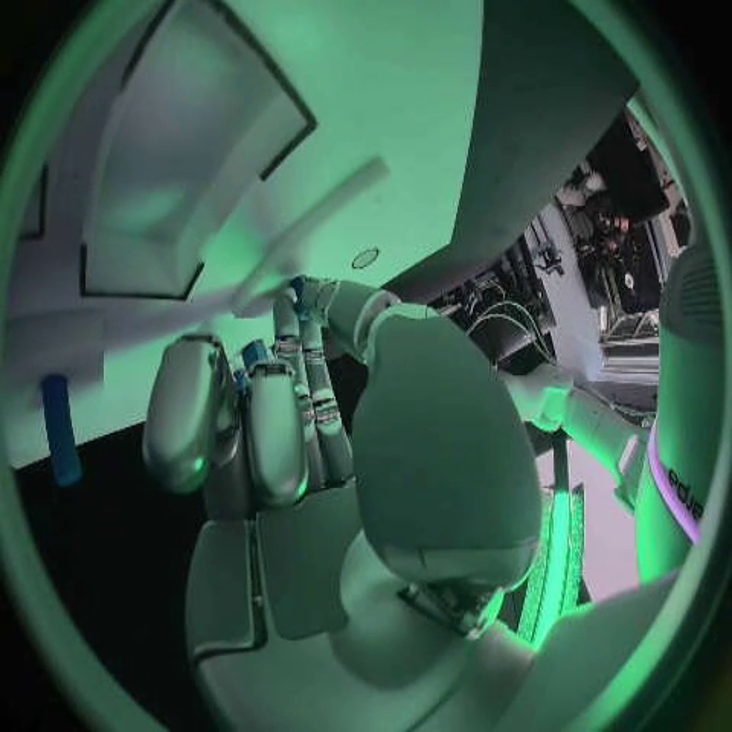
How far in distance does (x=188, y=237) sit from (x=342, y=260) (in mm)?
98

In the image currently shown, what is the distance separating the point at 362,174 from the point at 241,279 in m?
0.074

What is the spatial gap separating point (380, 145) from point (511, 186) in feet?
0.541

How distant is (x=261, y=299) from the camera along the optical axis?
0.119m

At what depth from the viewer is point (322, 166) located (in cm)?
6.3

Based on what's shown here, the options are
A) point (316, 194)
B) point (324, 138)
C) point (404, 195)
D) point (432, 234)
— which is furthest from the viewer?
point (432, 234)

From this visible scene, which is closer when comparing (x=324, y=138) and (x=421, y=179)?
(x=324, y=138)

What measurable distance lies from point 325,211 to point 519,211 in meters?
0.275

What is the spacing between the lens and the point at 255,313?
128mm

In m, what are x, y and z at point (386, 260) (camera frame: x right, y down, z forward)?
(0.023, -0.074, 0.170)

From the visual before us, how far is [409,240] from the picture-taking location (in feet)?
0.510

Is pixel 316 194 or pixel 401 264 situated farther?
pixel 401 264

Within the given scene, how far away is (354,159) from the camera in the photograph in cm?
6.6

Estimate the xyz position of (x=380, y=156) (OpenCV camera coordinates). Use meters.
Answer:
(0.009, -0.071, 0.070)

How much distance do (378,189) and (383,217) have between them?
0.077ft

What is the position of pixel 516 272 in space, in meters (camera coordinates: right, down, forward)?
(0.430, -0.206, 0.445)

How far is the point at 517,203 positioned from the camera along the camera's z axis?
17.0 cm

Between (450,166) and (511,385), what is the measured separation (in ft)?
1.126

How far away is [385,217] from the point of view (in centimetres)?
11.1

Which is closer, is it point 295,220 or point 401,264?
point 295,220

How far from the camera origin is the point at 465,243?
0.771 feet

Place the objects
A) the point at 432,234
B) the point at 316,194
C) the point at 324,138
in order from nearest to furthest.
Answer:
1. the point at 324,138
2. the point at 316,194
3. the point at 432,234

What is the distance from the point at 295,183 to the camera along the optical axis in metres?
0.064
